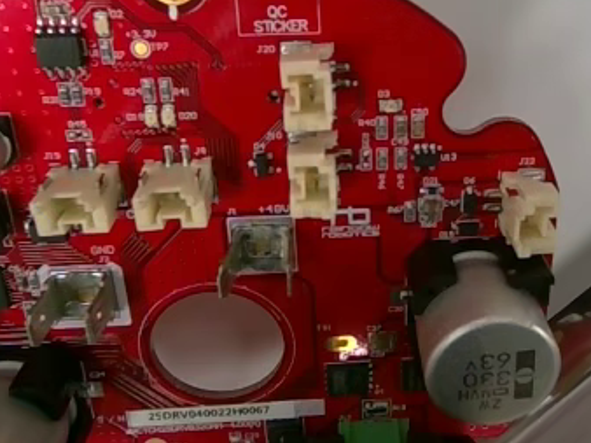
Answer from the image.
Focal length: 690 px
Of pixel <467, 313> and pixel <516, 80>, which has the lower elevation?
pixel <516, 80>
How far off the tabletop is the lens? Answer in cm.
about 11.0 cm
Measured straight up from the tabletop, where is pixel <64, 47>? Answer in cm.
about 2.0 cm
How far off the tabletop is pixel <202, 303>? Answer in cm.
about 1.8 cm
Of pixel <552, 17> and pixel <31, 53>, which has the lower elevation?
pixel <552, 17>
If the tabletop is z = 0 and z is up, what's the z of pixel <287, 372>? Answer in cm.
about 1.9 cm
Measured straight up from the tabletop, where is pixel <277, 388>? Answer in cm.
about 1.9 cm
